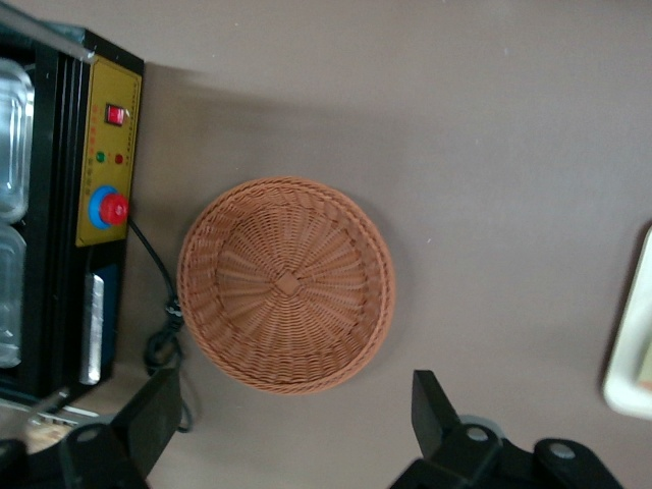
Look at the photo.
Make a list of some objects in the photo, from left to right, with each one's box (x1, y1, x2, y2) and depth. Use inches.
- clear plastic container: [0, 223, 25, 369]; 19.6 in
- round wicker basket: [177, 177, 395, 394]; 21.9 in
- white tray: [603, 228, 652, 420]; 20.6 in

